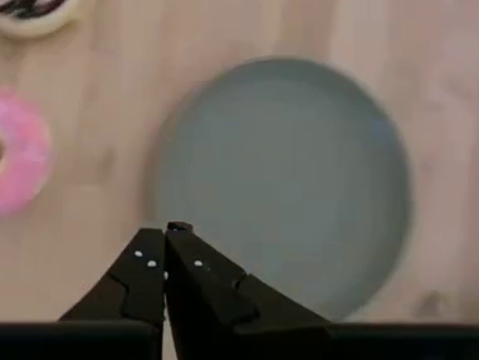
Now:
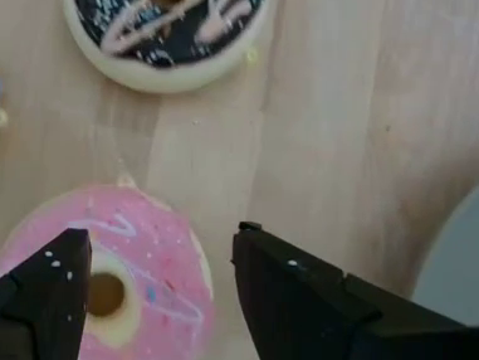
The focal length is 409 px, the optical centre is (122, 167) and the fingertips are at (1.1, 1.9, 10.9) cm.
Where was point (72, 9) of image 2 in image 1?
out of view
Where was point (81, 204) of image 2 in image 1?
out of view
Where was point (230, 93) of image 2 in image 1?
[68, 40]
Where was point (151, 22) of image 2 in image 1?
out of view
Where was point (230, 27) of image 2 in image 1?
out of view
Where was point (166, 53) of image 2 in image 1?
[25, 10]
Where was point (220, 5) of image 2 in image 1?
out of view
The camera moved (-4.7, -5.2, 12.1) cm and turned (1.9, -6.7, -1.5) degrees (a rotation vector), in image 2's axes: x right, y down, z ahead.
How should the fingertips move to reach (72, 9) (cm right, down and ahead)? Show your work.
Match in image 1: out of view, so can't triangulate
Depth by eye ≈ 16.0 cm
Right of the camera = (x - centre x) · depth / focal length = (72 - 122) · 16.0 / 409 = -2.0 cm
Down from the camera = (y - centre y) · depth / focal length = (9 - 167) · 16.0 / 409 = -6.2 cm
From the fingertips = (right, down, depth) - fingertips = (-2.0, -6.2, 16.0) - (1.1, 1.9, 10.9) = (-3.1, -8.1, 5.1) cm
Would closing now pinch that exact spot? no
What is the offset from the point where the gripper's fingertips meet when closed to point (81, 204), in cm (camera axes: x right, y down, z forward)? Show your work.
Match in image 1: out of view, so can't triangulate
Depth by eye ≈ 15.6 cm
Right of the camera = (x - centre x) · depth / focal length = (81 - 122) · 15.6 / 409 = -1.6 cm
Down from the camera = (y - centre y) · depth / focal length = (204 - 167) · 15.6 / 409 = 1.4 cm
From the fingertips = (right, down, depth) - fingertips = (-1.6, 1.4, 15.6) - (1.1, 1.9, 10.9) = (-2.7, -0.5, 4.7) cm
Would closing now pinch that exact spot? no
